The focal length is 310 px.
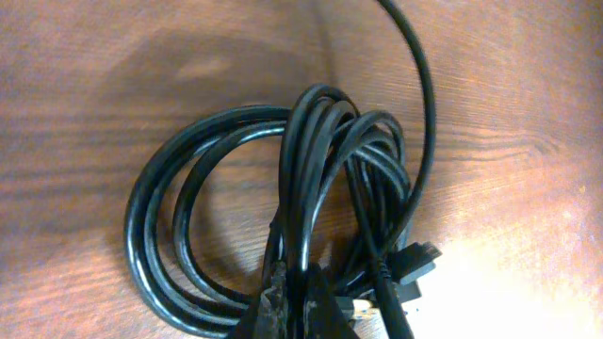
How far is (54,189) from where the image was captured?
0.326 feet

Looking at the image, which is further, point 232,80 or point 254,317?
point 232,80

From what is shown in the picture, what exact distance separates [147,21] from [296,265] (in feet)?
0.35

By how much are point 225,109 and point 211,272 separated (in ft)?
0.23

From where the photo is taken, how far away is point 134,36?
0.11 meters

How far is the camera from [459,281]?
24.4cm

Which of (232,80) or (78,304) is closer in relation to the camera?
(78,304)

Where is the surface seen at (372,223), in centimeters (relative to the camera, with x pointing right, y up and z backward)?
(3.8, -2.9, -16.6)

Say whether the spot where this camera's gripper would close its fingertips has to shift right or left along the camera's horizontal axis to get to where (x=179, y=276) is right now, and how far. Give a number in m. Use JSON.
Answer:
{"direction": "left", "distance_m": 0.048}

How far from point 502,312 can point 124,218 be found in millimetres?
333

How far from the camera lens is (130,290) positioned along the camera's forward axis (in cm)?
11.1

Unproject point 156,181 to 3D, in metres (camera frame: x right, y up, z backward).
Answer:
(-0.051, -0.004, -0.107)

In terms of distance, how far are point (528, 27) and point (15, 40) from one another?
0.44m

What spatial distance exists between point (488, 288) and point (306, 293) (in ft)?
0.89

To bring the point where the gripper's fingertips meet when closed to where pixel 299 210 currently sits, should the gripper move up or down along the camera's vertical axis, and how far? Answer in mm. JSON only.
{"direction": "up", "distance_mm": 21}

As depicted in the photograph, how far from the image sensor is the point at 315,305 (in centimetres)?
6.6

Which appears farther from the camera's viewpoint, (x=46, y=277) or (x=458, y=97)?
(x=458, y=97)

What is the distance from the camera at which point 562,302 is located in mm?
388

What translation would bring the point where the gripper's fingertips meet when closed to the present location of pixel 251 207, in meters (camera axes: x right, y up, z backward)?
(-0.022, 0.017, -0.045)

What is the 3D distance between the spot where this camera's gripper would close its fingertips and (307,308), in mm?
29

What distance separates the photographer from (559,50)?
401 mm

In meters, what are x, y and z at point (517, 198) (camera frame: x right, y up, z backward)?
(0.222, -0.029, -0.313)

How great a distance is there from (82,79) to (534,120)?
418mm

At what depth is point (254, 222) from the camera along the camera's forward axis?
0.462 ft

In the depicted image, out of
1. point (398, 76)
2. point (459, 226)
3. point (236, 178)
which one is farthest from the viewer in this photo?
point (459, 226)

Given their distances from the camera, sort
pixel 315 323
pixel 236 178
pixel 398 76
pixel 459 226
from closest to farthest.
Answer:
pixel 315 323
pixel 236 178
pixel 398 76
pixel 459 226

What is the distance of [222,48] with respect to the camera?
13.4 cm
